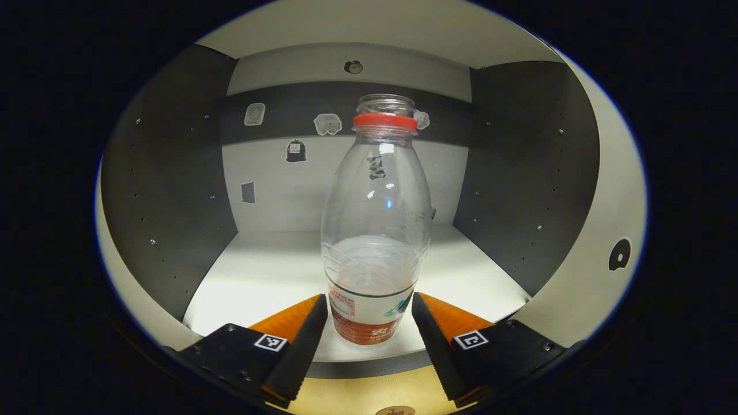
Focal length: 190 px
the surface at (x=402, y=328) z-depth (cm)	16.5
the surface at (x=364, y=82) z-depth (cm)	25.5
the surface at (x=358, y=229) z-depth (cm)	8.5
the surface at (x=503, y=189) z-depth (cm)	25.4
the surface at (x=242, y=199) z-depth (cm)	30.2
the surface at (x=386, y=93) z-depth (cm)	27.0
